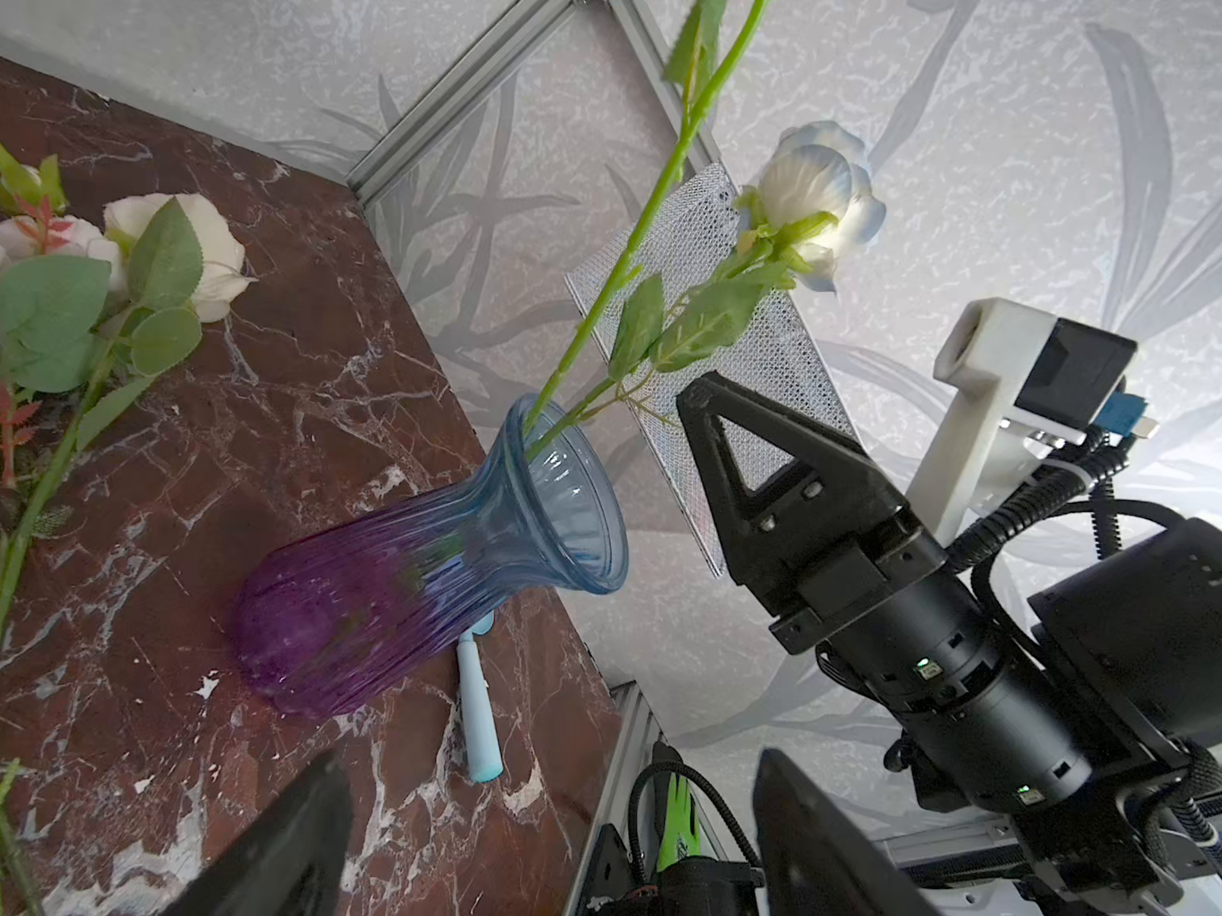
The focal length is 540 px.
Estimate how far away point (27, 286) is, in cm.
24.6
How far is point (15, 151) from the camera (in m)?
0.329
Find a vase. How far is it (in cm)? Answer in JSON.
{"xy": [359, 600], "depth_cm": 28.1}
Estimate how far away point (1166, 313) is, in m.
0.495
